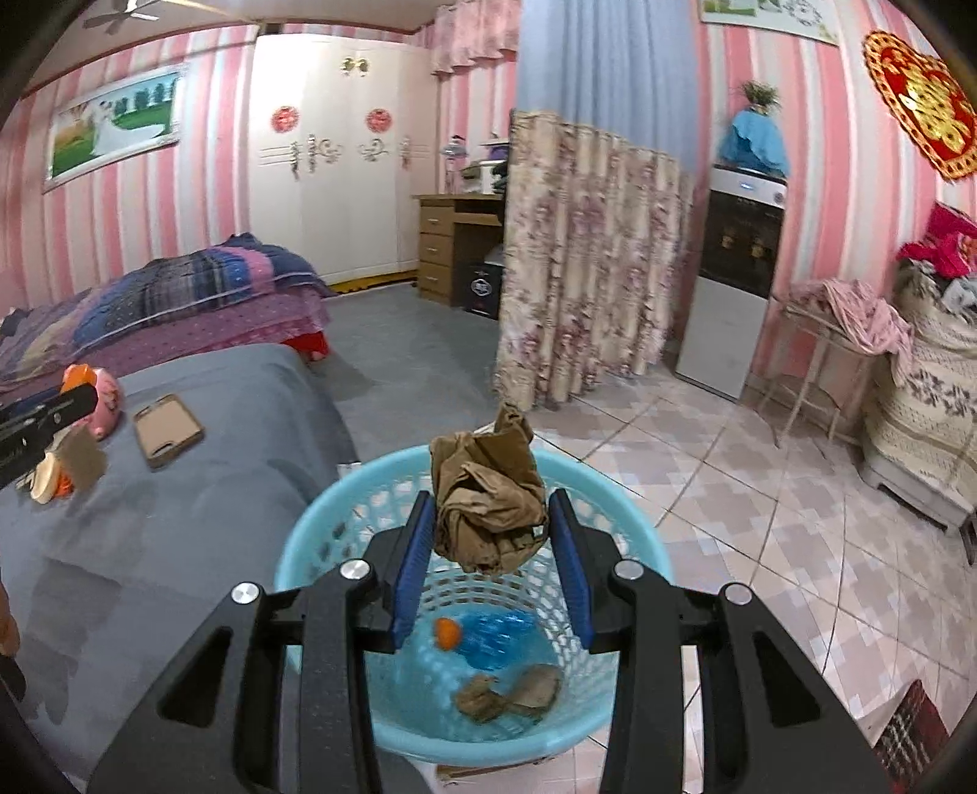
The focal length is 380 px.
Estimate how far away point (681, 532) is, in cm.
84.4
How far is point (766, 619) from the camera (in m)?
0.05
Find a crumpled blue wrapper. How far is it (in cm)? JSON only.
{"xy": [498, 636], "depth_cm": 33.7}
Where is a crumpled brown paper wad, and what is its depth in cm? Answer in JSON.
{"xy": [489, 497], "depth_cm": 10.9}
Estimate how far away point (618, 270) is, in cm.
120.5
